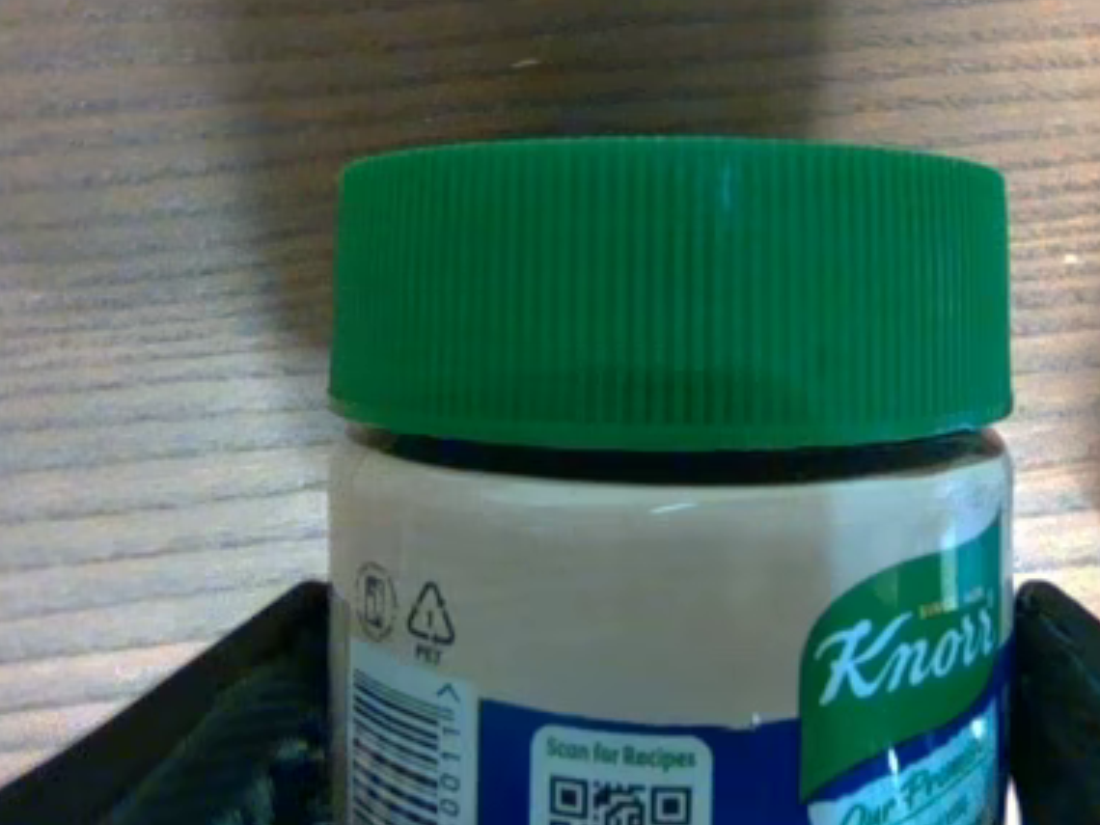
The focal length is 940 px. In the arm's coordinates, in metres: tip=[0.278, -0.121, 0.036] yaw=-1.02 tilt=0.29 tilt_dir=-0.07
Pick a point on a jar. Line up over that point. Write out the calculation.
Jar: pixel (673, 383)
Where the gripper would land: (614, 463)
Offset right in the image: about -0.003 m
Offset up in the image: about 0.035 m
Image right, in the arm's axes = (cos(yaw), sin(yaw)) = (cos(-1.02), sin(-1.02)) = (0.523, -0.852)
Image up, in the arm's axes = (-sin(yaw), cos(yaw)) = (0.852, 0.523)
Move = offset right * image right + offset up * image up = -0.003 * (0.523, -0.852) + 0.035 * (0.852, 0.523) = (0.028, 0.021) m
Target = tip + move = (0.278, -0.121) + (0.028, 0.021) = (0.306, -0.100) m
Length of the move = sqrt(0.028^2 + 0.021^2) = 0.035 m
Lined up to begin with (within 0.02 m)? 0.035 >= 0.02, so no
